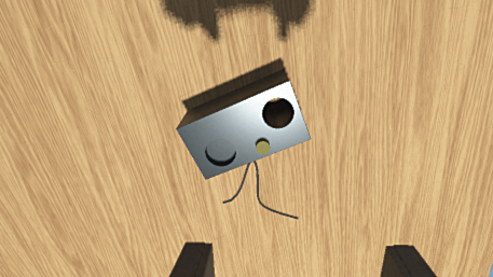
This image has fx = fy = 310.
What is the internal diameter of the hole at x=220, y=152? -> ~33 mm.
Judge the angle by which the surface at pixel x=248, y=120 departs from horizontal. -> ~0°.
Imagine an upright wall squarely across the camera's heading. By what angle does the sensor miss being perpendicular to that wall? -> ~22°.
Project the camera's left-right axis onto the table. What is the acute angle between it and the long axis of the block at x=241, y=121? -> ~24°.
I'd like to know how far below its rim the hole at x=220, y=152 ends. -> ~11 mm.
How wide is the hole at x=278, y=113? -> ~33 mm.
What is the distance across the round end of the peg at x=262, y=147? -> ~15 mm.
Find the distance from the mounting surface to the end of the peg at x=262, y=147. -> ~7 mm.
